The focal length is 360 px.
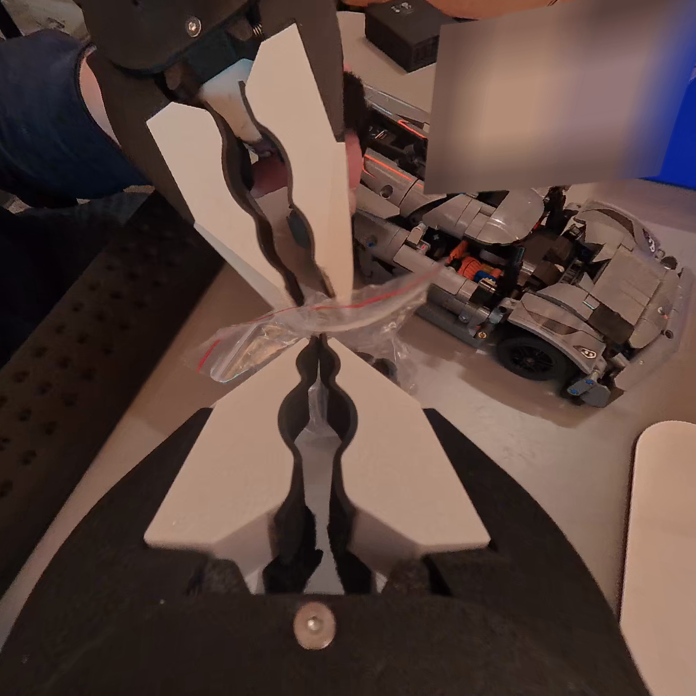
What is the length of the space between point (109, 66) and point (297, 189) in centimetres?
8.6

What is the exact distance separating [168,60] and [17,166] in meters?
0.293

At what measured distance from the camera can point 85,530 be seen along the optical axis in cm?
5.9

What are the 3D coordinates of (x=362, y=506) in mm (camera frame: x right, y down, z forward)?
(2, 31, 68)

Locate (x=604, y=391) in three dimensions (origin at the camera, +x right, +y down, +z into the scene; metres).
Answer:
(0.149, 0.027, 0.226)

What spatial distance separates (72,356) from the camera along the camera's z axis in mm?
247

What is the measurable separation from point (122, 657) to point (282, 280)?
122 millimetres

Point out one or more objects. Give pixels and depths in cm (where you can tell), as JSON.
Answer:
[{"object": "small clear plastic bag", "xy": [308, 316]}, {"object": "grey lego car", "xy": [542, 278], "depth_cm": 24.9}]

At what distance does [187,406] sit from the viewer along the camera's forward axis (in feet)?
0.827

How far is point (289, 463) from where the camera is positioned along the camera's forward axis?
0.076 metres

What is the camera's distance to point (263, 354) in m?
0.144

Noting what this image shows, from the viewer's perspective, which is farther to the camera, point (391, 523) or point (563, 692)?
point (391, 523)

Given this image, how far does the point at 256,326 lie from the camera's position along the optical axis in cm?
14.2

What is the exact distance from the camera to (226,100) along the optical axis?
0.154 meters

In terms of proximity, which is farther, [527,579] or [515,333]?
[515,333]

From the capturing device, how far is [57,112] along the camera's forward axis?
0.885ft

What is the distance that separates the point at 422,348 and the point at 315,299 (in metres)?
0.147

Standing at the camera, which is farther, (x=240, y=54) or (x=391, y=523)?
(x=240, y=54)
